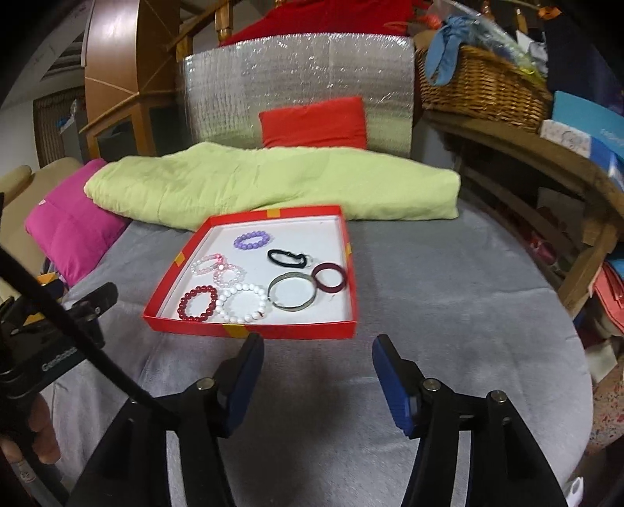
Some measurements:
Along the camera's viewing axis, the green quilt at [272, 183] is 0.440 m out.
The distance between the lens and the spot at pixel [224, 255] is 0.374 m.
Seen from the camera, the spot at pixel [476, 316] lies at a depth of 0.260 m.
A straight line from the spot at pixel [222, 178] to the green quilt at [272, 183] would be 0.118 m long.
